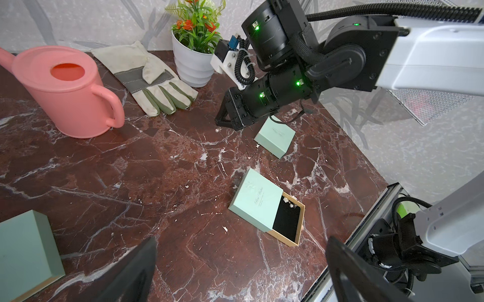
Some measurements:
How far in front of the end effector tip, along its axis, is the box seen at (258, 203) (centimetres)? Close to 20.7 centimetres.
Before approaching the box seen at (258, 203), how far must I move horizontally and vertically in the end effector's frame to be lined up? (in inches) Move 1.4 inches to the right and 6.5 inches down.
